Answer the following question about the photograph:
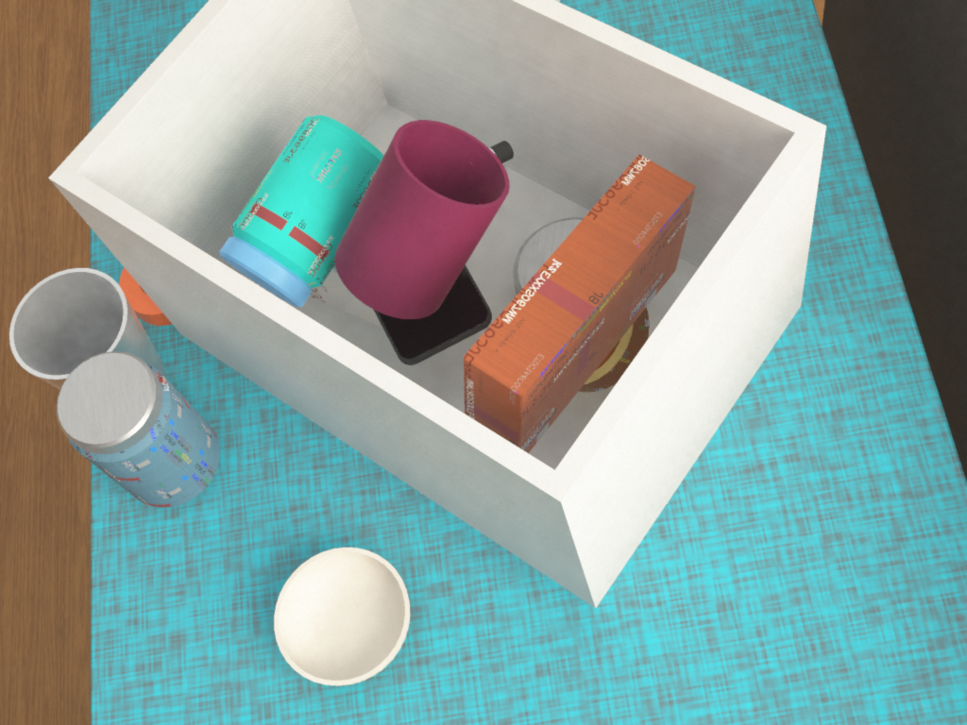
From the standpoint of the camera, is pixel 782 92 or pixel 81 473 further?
pixel 81 473

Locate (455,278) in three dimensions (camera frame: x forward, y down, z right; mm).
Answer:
(800, -53, -17)

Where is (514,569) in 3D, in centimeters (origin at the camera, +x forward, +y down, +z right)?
(86.3, 13.9, 2.1)

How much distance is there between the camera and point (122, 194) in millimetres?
828

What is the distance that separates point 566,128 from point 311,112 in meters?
0.20

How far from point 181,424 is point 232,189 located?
0.18 metres

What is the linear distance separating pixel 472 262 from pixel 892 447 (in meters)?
0.33

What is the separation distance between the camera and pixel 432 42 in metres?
0.90

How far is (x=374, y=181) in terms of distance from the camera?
0.77 meters

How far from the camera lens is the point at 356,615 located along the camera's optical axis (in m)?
0.86

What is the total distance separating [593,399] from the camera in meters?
0.90

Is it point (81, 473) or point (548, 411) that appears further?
point (81, 473)

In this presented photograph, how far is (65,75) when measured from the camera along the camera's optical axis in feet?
6.92

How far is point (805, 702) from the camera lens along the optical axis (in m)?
0.80

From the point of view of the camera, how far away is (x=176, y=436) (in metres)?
0.85

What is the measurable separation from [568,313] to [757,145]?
0.500ft

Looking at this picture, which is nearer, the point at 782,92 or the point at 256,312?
the point at 256,312
